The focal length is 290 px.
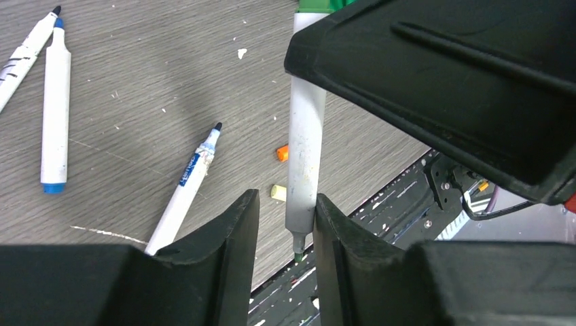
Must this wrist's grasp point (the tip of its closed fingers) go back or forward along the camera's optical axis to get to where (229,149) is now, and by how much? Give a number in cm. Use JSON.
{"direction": "forward", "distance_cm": 9.9}

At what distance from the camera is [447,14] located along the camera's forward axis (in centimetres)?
7.4

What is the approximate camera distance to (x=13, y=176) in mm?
181

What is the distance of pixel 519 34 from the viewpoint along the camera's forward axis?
6.7 centimetres

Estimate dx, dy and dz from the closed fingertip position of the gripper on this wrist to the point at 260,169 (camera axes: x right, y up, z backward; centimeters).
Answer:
(-2.2, 1.4, -11.4)

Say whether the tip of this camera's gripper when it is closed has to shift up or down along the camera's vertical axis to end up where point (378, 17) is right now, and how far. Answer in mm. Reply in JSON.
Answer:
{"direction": "up", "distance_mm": 59}

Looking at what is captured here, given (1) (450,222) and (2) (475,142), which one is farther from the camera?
(1) (450,222)

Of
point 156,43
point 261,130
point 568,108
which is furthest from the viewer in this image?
point 261,130

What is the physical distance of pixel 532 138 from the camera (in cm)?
6.9

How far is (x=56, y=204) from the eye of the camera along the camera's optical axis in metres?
0.19

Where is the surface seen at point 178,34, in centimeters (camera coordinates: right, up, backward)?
(-8.5, 10.1, -22.6)

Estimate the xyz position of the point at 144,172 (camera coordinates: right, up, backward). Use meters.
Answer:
(-0.107, -0.005, -0.217)

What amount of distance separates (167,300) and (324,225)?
0.07 meters

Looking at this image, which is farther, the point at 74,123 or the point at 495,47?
the point at 74,123

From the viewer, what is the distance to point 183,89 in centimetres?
22.9

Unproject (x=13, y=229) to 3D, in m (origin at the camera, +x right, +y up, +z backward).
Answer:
(-0.172, -0.041, -0.182)

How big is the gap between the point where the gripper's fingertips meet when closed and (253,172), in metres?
0.11

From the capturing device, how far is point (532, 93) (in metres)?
0.07

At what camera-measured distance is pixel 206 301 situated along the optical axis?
6.2cm

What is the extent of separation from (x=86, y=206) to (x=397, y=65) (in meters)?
0.21

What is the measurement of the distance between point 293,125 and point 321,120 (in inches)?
0.44

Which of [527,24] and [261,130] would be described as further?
[261,130]

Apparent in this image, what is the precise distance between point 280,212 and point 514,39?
8.96 inches

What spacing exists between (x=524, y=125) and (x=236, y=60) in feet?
0.72

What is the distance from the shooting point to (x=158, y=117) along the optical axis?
221mm

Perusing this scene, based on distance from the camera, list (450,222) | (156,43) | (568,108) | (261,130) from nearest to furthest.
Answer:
1. (568,108)
2. (156,43)
3. (261,130)
4. (450,222)

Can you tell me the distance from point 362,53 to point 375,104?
15 millimetres
